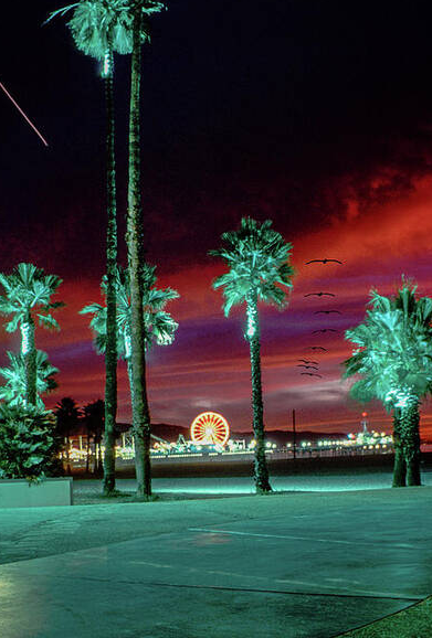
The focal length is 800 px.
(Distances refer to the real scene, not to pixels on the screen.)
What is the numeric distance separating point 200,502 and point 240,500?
118 cm

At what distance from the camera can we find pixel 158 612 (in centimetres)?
674

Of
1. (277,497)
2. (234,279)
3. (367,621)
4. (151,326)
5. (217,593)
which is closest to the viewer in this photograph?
(367,621)

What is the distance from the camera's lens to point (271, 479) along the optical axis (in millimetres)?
59927

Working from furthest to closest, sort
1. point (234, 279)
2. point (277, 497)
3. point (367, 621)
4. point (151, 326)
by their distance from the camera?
1. point (151, 326)
2. point (234, 279)
3. point (277, 497)
4. point (367, 621)

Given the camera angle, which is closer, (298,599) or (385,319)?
(298,599)

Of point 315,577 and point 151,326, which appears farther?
point 151,326

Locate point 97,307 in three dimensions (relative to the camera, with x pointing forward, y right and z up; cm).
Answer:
(4666, -687, 66)

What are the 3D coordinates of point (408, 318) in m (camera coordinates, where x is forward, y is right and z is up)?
(35.32, 8.37, 0.01)

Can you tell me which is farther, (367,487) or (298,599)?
(367,487)

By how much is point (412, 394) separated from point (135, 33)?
19.1 meters

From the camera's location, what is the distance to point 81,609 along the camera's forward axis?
688 centimetres

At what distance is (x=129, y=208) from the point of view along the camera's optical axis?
25515mm

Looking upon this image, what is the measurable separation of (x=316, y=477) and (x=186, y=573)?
5289cm

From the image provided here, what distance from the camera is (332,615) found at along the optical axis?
21.2 ft

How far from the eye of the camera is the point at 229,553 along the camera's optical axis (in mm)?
9729

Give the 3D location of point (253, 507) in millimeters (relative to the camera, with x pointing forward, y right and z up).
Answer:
(16630, 786, -3935)

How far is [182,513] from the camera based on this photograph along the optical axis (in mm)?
15495

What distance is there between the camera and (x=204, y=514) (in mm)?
14988

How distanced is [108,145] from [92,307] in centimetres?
1584

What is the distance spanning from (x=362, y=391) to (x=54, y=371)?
38.7m

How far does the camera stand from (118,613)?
673cm

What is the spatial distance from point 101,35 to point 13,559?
84.5ft
